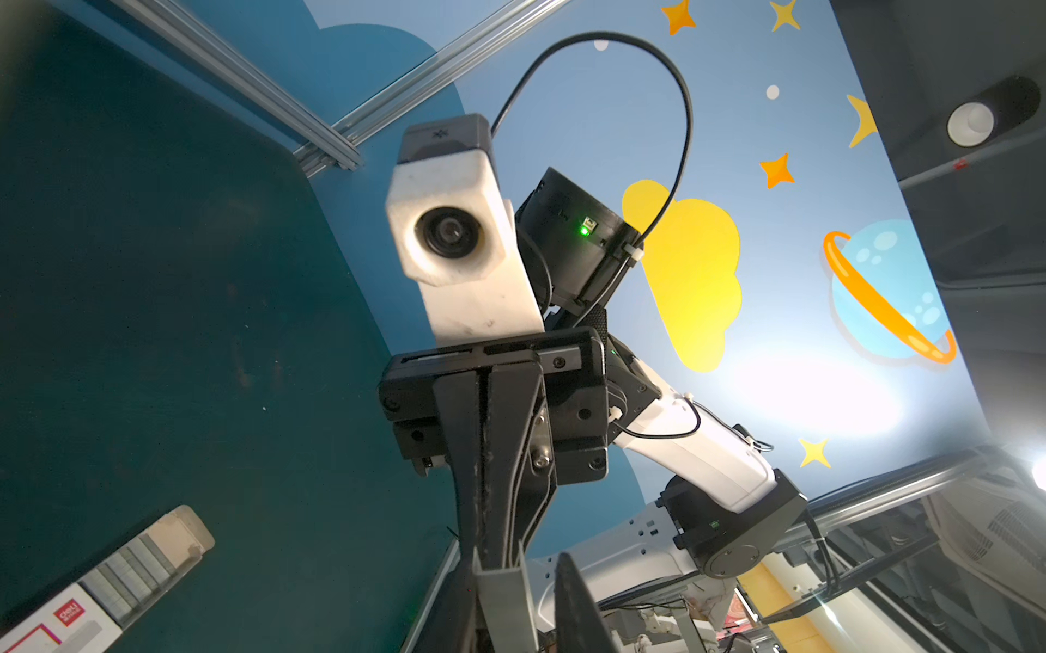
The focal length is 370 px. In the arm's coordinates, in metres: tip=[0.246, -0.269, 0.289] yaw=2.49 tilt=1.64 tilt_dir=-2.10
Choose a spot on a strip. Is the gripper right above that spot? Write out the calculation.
Strip: pixel (504, 593)
Where the gripper would land: below the image
Error right in the image ≈ 0.010 m
Error up in the image ≈ 0.000 m
Image right, in the arm's axes = (cos(yaw), sin(yaw)) = (cos(2.49), sin(2.49)) = (-0.795, 0.606)
Image up, in the arm's axes = (-sin(yaw), cos(yaw)) = (-0.606, -0.795)
Move = error right · image right + error up · image up = 0.010 · (-0.795, 0.606) + 0.000 · (-0.606, -0.795) = (-0.008, 0.006) m
Goal = tip + move = (0.246, -0.269) + (-0.008, 0.006) = (0.238, -0.263) m
Length of the move = √((-0.008)² + 0.006²) = 0.010 m
Lined up (within 0.02 m)? 0.010 < 0.02, so yes
